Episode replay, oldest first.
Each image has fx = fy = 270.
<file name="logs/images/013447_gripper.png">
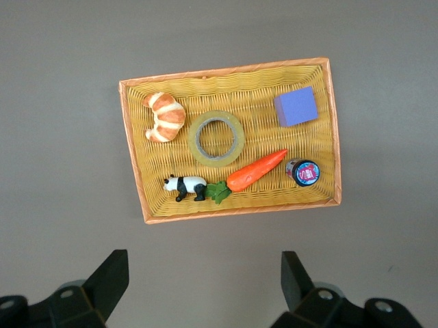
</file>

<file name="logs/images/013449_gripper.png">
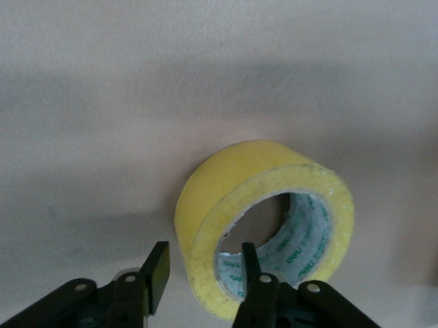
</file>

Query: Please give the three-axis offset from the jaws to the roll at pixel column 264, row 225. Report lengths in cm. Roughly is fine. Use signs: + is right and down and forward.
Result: 4, -1, 4
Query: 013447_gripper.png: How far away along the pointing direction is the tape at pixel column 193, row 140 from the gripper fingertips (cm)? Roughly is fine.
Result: 36
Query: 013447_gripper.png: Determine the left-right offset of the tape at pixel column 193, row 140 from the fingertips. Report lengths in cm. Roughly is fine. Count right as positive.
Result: -4
